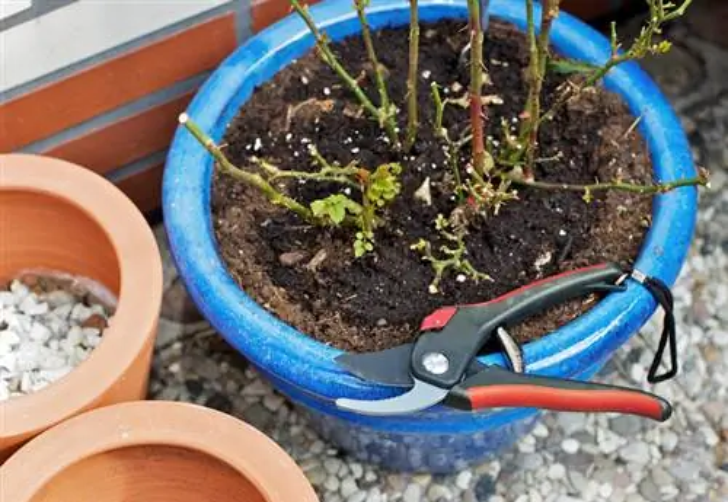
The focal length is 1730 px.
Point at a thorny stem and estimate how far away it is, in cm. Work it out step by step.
Position in the image: (615, 185)
Edges: (501, 175), (708, 184)
Apparent span = √((708 − 501)² + (184 − 175)²) = 207 px
Real span ≈ 12.8 cm
Depth = focal length × real span / apparent span = 1730 × 12.8 / 207 = 107.0 cm
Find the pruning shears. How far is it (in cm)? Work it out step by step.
Position in the image: (494, 383)
Edges: (342, 365), (666, 400)
Apparent span = √((666 − 342)² + (400 − 365)²) = 326 px
Real span ≈ 20.0 cm
Depth = focal length × real span / apparent span = 1730 × 20.0 / 326 = 106.1 cm
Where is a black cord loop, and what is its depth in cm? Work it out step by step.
Position in the image: (667, 326)
Edges: (655, 278), (667, 379)
Apparent span = √((667 − 655)² + (379 − 278)²) = 102 px
Real span ≈ 6.5 cm
Depth = focal length × real span / apparent span = 1730 × 6.5 / 102 = 110.2 cm
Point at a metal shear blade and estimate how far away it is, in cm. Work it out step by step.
Position in the image: (398, 402)
Edges: (338, 406), (449, 392)
Apparent span = √((449 − 338)² + (406 − 392)²) = 112 px
Real span ≈ 6.8 cm
Depth = focal length × real span / apparent span = 1730 × 6.8 / 112 = 105.0 cm
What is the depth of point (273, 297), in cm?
114.8
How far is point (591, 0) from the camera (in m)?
1.501
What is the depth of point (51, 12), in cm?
120.2
